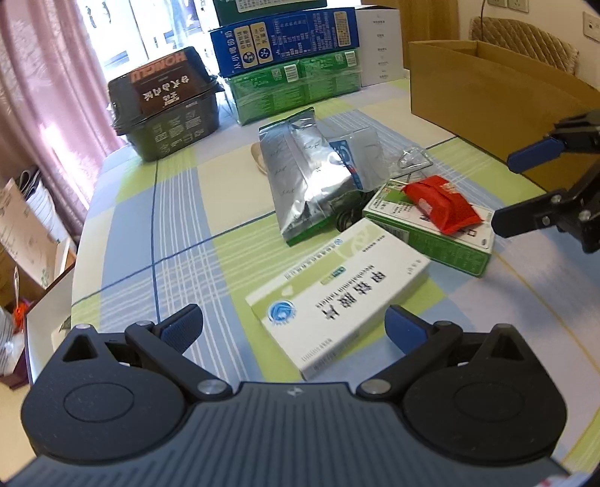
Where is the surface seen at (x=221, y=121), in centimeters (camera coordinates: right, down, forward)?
(-14.4, -23.4, 51.0)

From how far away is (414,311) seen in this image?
7.31 inches

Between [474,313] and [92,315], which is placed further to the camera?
[92,315]

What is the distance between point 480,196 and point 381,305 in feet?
0.628

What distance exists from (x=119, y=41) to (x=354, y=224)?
1.602 meters

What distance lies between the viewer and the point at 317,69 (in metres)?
0.444

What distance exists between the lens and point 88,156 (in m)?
1.114

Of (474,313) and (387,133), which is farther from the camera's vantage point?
(387,133)

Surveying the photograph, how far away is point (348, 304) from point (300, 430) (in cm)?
13.3

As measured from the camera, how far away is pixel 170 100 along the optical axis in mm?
380

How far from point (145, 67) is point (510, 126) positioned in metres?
0.523

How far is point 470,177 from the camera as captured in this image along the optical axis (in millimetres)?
280

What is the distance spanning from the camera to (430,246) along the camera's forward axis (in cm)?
20.3

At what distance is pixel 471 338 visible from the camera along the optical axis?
0.082 metres

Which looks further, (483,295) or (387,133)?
(387,133)

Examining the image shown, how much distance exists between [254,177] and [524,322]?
1.081ft

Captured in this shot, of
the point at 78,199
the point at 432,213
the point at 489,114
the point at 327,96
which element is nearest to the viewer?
the point at 432,213

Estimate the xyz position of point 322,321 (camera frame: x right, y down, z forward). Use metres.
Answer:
(0.018, 0.052, 0.171)

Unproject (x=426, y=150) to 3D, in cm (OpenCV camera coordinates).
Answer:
(17.5, -11.7, 33.0)

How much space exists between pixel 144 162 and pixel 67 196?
44.24 inches

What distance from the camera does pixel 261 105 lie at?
0.453 metres

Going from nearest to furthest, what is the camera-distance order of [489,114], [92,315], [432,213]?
[432,213] < [92,315] < [489,114]

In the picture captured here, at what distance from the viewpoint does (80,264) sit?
0.958ft
